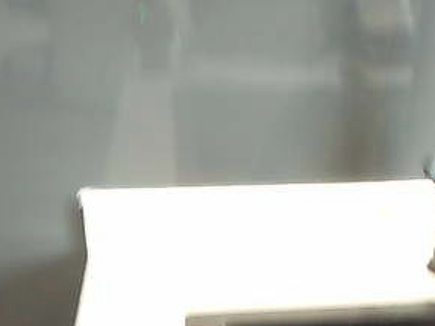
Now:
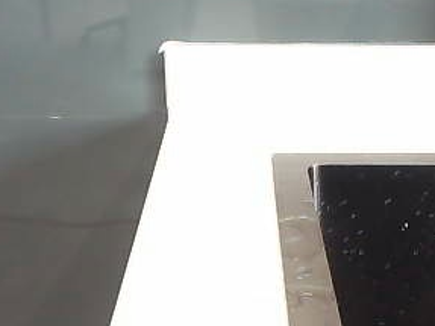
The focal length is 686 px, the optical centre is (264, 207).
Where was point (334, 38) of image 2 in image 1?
[243, 179]
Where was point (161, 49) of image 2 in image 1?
[79, 194]
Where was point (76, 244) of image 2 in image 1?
out of view
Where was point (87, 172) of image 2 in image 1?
[10, 304]
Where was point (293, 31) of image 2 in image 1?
[205, 174]
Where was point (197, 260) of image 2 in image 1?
out of view
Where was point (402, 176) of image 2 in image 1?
out of view
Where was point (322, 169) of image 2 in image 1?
out of view
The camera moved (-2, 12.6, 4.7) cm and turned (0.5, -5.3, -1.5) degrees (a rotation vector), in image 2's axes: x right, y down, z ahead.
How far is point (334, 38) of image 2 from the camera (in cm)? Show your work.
Same point in image 1: (243, 179)
Lens distortion: small
Without the rotation = (243, 179) rotated by (-0.5, 5.3, 1.5) degrees = (307, 185)
Shift in y = 185 - 38 = 147 px
Pixels from centre = 185 - 207 = -22 px
Depth = (focal length * move down - pixels from centre * move ahead) / shift = (686 * 12.6 - (-22) * 4.7) / 147 = (8643.6 - (-103.4)) / 147 = 8747 / 147 = 59.5 cm
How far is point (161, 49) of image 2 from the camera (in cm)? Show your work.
Same point in image 1: (79, 194)
Lens distortion: small
Without the rotation = (79, 194) rotated by (-0.5, 5.3, 1.5) degrees = (146, 196)
Shift in y = 196 - 49 = 147 px
Pixels from centre = 196 - 207 = -11 px
Depth = (focal length * move down - pixels from centre * move ahead) / shift = (686 * 12.6 - (-11) * 4.7) / 147 = (8643.6 - (-51.7)) / 147 = 8695.3 / 147 = 59.2 cm
